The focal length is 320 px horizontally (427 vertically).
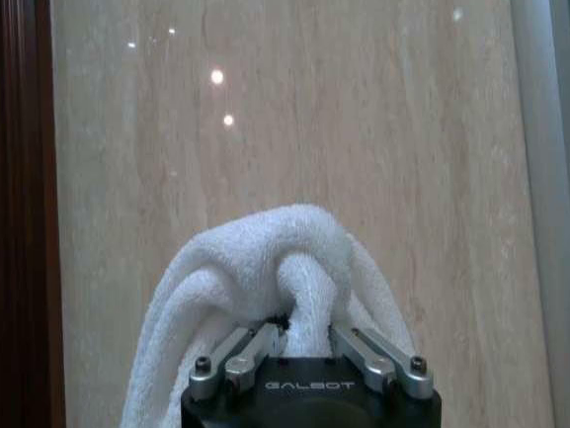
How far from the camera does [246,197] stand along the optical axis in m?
0.308

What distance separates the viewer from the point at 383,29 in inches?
12.85

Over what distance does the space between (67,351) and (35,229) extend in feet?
0.288

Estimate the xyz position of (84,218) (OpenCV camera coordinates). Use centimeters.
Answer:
(-18.9, 0.4, 29.7)

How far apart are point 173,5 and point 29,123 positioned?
0.155m

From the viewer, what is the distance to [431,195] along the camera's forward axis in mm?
322

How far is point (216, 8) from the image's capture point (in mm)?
316

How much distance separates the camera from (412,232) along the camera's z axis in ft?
1.045

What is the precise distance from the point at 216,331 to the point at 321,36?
24.1 cm

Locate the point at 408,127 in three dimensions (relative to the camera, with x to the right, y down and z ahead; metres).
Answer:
(0.125, -0.066, 0.323)

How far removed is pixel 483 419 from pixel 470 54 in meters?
0.278

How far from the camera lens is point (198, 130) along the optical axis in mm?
308

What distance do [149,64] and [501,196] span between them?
14.42 inches

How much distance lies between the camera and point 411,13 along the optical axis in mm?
329

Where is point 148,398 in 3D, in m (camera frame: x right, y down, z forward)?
(-0.079, 0.081, 0.183)

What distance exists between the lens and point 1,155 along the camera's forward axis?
284 mm

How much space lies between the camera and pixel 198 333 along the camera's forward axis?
19.2 centimetres

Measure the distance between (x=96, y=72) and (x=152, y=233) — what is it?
0.424 feet
